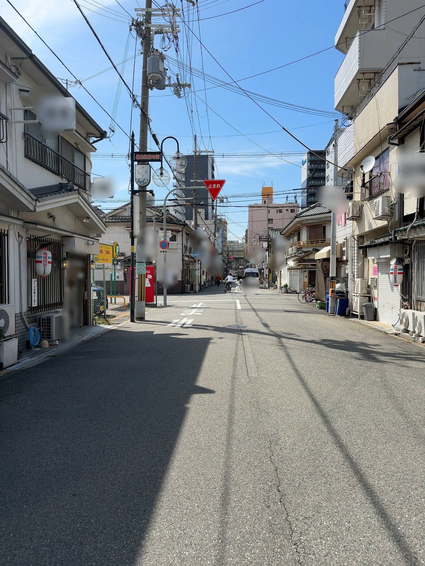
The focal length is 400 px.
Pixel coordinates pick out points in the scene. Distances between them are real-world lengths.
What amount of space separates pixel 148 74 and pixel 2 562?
56.4ft

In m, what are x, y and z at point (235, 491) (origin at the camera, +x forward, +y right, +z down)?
(3.15, 0.19, 1.66)

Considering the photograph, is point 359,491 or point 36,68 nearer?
point 359,491

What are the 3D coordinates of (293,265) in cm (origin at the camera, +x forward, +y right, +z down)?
(3962, 805, -175)

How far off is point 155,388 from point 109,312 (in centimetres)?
1373

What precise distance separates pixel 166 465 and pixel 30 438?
5.51 ft

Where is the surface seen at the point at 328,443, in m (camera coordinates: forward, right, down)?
(4.08, 1.18, 1.65)

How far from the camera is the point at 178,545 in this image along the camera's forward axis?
253 cm

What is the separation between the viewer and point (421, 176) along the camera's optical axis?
10.2 meters

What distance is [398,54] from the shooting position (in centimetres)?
1830

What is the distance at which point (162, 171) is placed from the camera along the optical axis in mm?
17297

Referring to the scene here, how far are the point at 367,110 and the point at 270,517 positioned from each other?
16158mm

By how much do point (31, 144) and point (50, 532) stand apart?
30.6 feet

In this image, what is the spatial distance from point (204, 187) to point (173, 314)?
5.88m

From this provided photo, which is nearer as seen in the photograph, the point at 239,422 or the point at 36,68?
the point at 239,422

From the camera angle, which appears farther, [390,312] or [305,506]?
[390,312]

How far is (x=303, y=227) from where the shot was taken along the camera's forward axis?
41281 mm

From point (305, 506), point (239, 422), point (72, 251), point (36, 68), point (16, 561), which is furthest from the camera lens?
point (72, 251)

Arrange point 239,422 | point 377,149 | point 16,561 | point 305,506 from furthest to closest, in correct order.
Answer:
point 377,149 → point 239,422 → point 305,506 → point 16,561

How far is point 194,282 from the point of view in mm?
46094

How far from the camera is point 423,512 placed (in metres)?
2.88

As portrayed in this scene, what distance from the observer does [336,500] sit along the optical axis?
3.02 meters

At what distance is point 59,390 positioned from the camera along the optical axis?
242 inches
